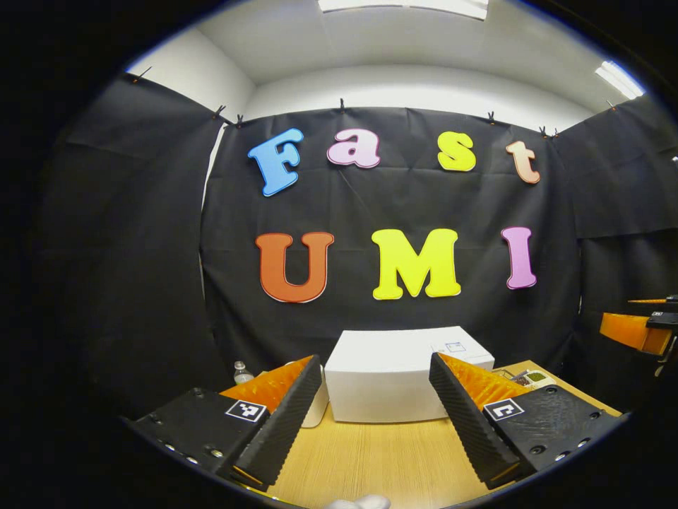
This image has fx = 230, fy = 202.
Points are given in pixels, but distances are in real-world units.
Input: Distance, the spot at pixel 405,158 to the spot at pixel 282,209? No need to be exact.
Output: 552 mm
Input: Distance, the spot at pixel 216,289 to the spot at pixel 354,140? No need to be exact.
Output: 914 mm
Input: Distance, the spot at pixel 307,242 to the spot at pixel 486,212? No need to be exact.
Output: 736 mm
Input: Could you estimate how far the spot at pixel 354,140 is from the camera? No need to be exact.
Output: 868 mm
